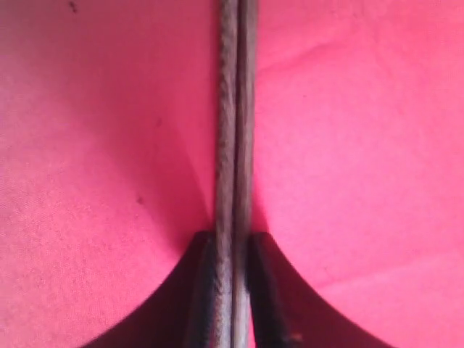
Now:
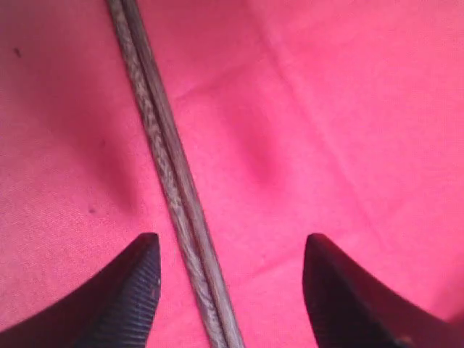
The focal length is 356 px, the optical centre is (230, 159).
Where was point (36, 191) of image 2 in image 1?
[84, 172]
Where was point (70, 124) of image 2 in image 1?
[128, 99]
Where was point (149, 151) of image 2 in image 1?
[212, 139]
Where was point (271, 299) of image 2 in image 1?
hidden
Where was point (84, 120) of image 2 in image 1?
[143, 97]
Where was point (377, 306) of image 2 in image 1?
on the gripper
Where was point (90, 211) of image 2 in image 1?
[138, 200]
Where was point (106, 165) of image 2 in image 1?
[163, 150]
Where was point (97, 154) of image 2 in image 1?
[154, 137]
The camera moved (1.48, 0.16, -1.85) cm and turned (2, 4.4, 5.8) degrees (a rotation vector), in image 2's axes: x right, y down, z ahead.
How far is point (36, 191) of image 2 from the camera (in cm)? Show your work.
Same point in image 1: (84, 172)
Lens distortion: small
With the camera's turn undone = (84, 172) rotated by (-2, -4.4, -5.8) degrees = (53, 202)
Disparity in x = 53 − 36 = 17 px
Pixels from centre = 53 − 230 = -177 px
Depth = (focal length × move right − pixels from centre × move ahead) / disparity = (356 × 1.48 − (-177) × (-1.85)) / 17 = (526.88 − 327.45) / 17 = 199.43 / 17 = 11.7 cm
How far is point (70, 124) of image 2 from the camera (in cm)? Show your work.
Same point in image 1: (128, 99)
Lens distortion: small
With the camera's turn undone = (128, 99) rotated by (-2, -4.4, -5.8) degrees = (93, 123)
Disparity in x = 93 − 70 = 23 px
Pixels from centre = 93 − 230 = -137 px
Depth = (focal length × move right − pixels from centre × move ahead) / disparity = (356 × 1.48 − (-137) × (-1.85)) / 23 = (526.88 − 253.45) / 23 = 273.43 / 23 = 11.9 cm
